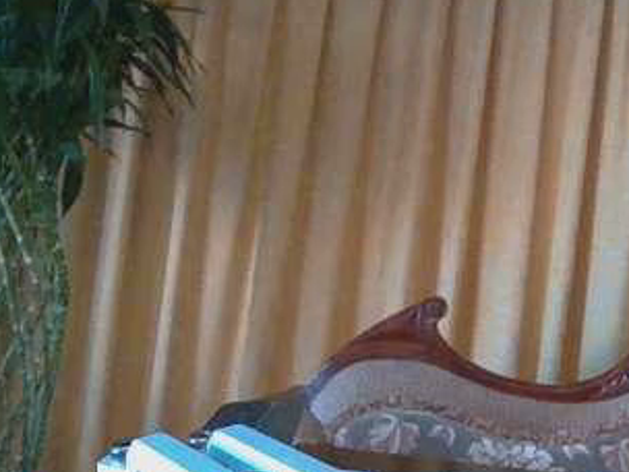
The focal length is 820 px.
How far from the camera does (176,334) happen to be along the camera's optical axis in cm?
268.0

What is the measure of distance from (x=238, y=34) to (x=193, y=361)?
1.051m

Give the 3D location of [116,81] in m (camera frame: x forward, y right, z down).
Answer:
(2.149, -0.486, -0.390)

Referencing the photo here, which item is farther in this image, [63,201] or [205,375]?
[205,375]

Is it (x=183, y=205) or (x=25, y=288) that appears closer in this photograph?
(x=25, y=288)

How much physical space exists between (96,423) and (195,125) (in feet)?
3.228

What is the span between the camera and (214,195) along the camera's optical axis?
105.56 inches

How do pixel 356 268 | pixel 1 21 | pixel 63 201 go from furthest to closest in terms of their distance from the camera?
pixel 356 268 → pixel 63 201 → pixel 1 21

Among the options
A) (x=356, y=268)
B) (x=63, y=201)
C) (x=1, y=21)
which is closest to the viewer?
(x=1, y=21)

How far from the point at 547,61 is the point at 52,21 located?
4.687 ft

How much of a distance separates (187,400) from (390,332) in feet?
2.978

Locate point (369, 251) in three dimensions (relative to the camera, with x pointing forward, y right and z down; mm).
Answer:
(2599, 178, 48)

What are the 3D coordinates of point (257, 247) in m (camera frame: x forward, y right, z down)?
(2.659, -0.171, 0.034)

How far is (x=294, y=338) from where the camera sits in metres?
2.640

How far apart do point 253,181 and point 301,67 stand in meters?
0.394

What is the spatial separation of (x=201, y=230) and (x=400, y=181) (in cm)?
64.9

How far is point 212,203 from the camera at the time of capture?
268.3 cm

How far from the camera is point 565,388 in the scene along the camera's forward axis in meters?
1.969

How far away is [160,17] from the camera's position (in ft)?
6.979

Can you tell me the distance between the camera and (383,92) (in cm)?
259.3

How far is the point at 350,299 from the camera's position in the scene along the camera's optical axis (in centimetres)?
260.9

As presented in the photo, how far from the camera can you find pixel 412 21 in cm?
258.1

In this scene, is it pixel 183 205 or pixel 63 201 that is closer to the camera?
pixel 63 201
